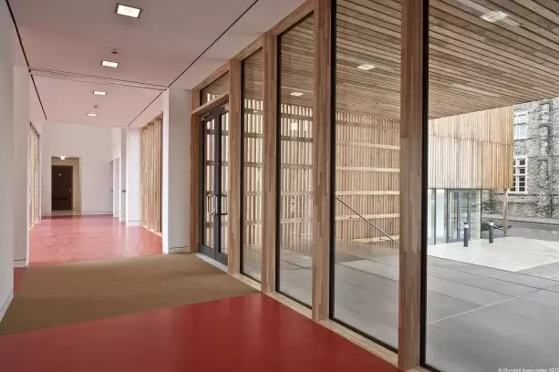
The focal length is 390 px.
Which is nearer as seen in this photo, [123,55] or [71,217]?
[123,55]

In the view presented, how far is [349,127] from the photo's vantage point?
443cm

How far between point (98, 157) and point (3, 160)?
1469cm

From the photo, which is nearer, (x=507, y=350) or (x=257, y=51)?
(x=507, y=350)

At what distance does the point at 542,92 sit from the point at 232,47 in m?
3.75

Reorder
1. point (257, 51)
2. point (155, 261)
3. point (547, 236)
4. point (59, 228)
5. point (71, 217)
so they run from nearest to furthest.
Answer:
point (547, 236) → point (257, 51) → point (155, 261) → point (59, 228) → point (71, 217)

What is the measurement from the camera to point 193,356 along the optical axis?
2995mm

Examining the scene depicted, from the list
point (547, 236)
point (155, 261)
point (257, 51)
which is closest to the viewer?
point (547, 236)

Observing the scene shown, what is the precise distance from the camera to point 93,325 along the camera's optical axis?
11.9ft

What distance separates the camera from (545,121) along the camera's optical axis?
2610mm

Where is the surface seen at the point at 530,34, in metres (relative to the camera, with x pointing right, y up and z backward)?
(1.90, 1.15, -2.93)

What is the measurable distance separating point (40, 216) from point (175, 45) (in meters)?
11.9

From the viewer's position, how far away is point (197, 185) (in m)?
7.48

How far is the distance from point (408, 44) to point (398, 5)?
2.49 feet

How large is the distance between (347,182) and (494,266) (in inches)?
88.6

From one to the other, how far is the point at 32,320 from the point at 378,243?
4021mm

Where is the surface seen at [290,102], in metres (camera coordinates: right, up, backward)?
(0.13, 1.00, -4.65)

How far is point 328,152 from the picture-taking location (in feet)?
12.4

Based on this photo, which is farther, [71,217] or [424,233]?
[71,217]

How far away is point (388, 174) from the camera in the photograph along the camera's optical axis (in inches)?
162

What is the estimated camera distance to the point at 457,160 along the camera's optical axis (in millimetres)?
3659

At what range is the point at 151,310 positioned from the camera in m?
4.10

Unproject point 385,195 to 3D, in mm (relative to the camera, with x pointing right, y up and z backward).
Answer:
(1161, -105, -4251)
